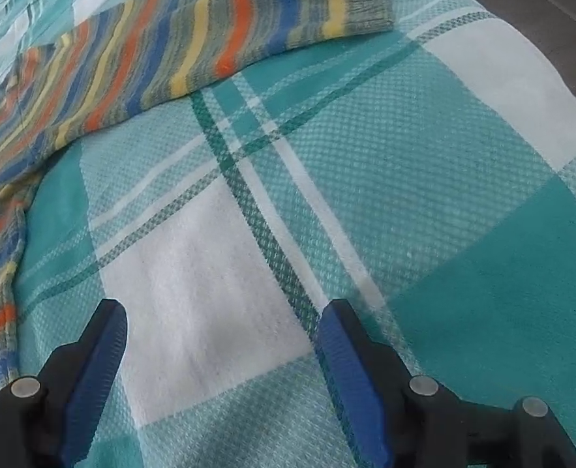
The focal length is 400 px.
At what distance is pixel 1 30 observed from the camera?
54.0cm

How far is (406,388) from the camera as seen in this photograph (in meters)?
0.078

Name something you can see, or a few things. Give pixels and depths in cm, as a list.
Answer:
- teal-and-white checked woven bedspread [347, 180]: 13.1 cm
- striped knit sweater [151, 43]: 21.1 cm

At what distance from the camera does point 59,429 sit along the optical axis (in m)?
0.061

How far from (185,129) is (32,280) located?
0.112 meters

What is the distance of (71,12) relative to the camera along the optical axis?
0.314 m

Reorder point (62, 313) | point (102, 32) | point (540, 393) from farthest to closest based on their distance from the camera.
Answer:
point (102, 32) → point (62, 313) → point (540, 393)

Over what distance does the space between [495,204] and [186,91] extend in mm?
145

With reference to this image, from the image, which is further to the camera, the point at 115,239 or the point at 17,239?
the point at 17,239

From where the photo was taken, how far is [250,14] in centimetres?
18.7

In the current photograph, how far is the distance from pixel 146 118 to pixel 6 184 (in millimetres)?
121

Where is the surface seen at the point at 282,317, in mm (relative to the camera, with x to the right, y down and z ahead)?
(-1, 26, 123)

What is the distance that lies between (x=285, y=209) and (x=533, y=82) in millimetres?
104

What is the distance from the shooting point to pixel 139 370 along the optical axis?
13.5 centimetres

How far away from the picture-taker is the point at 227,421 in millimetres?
115

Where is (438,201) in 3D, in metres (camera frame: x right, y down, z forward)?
(0.046, -0.009, 0.117)

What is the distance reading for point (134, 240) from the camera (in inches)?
6.24

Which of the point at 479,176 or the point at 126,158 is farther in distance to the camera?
the point at 126,158
